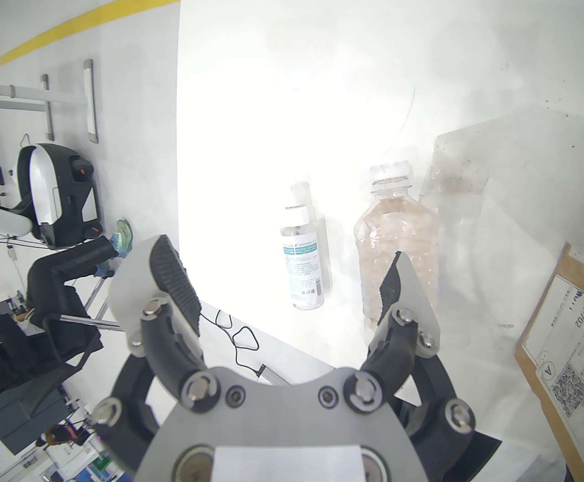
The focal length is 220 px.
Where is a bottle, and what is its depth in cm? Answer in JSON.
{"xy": [396, 223], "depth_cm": 17.6}
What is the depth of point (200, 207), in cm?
31.7
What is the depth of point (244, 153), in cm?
26.2
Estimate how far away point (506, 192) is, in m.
0.17
